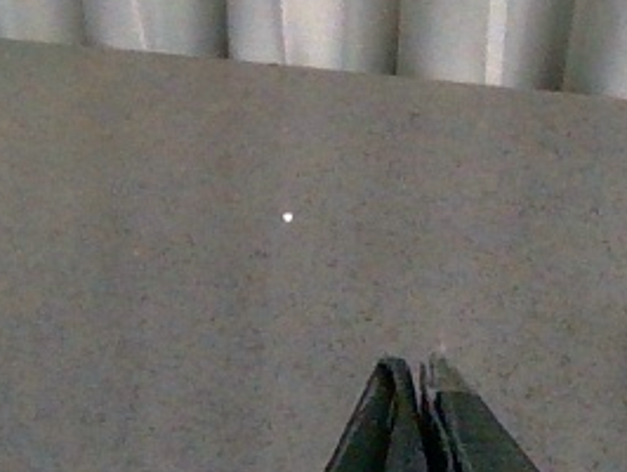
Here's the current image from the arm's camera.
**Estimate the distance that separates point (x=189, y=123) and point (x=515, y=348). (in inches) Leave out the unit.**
11.8

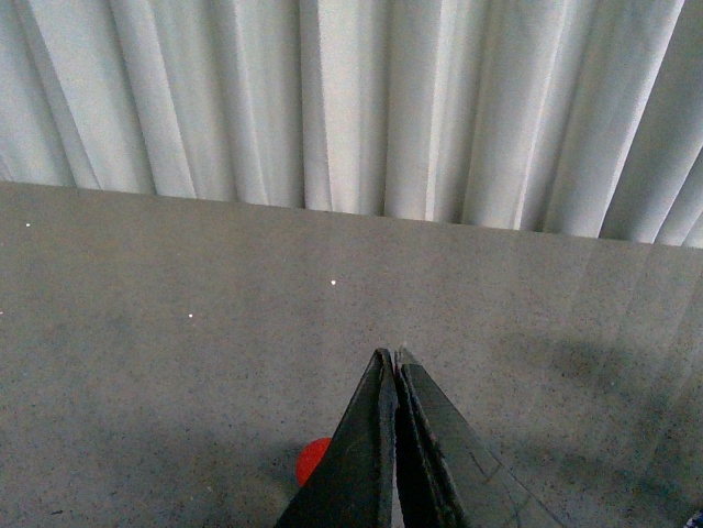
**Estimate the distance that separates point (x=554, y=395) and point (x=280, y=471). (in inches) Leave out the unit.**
10.0

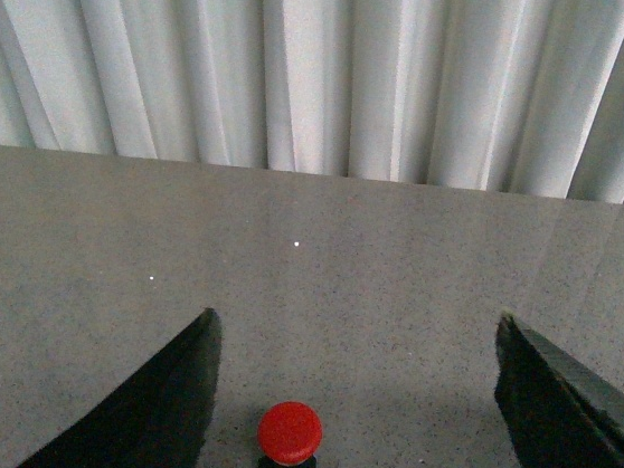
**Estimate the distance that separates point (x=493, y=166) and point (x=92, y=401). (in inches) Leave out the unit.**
24.0

